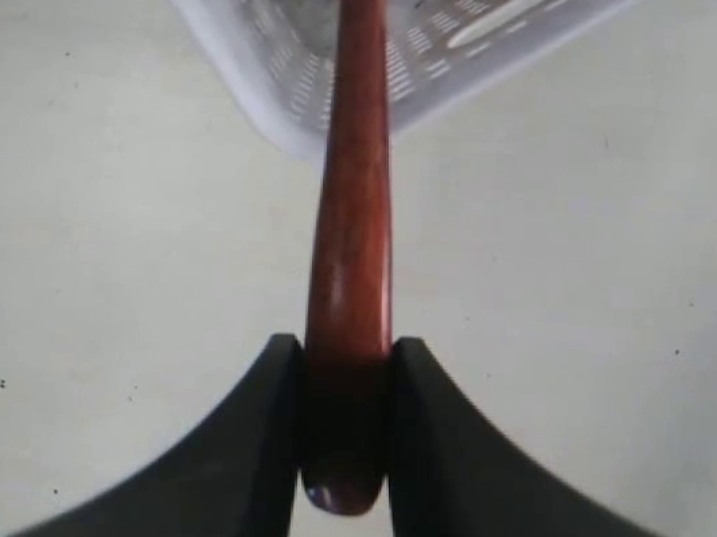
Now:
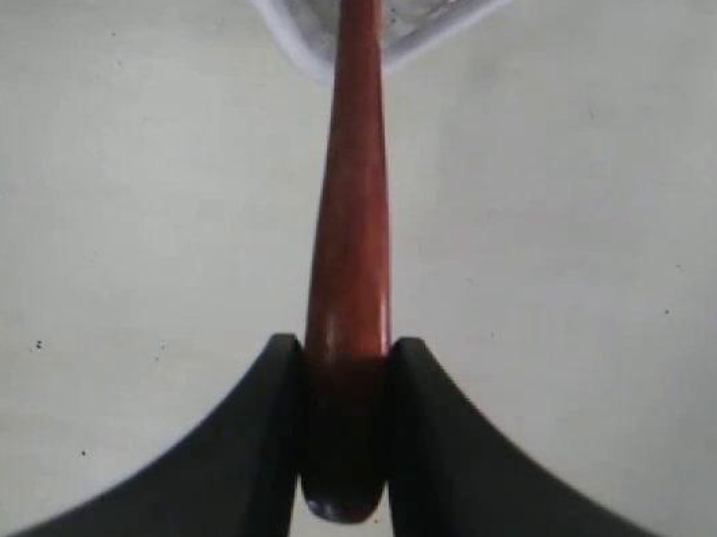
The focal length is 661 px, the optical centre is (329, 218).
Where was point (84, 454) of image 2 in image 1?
[55, 492]
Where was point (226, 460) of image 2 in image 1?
on the gripper
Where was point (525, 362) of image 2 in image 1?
[523, 401]
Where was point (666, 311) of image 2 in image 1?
[675, 350]
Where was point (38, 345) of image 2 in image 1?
[1, 384]
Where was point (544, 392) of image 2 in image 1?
[542, 430]
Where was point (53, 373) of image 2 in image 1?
[17, 412]
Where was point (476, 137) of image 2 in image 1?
[476, 168]
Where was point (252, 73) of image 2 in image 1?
[225, 97]
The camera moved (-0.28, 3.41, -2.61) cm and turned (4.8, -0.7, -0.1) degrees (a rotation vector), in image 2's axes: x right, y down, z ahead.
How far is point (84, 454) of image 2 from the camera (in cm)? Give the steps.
In image 1: (55, 492)
Lens distortion: small
Corrected for the turn = (55, 492) rotated by (-4.8, 0.7, 0.1) degrees = (53, 557)
Disparity in y = 557 - 454 = 103 px
Pixels from centre = 557 - 218 = 339 px
Depth = (focal length * move down - pixels from centre * move ahead) / disparity = (661 * 3.41 - 339 * (-2.61)) / 103 = (2254.01 - (-884.79)) / 103 = 3138.8 / 103 = 30.5 cm
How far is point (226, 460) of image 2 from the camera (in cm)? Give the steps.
In image 1: it moves with the camera, so can't triangulate
Depth ≈ 7.4 cm
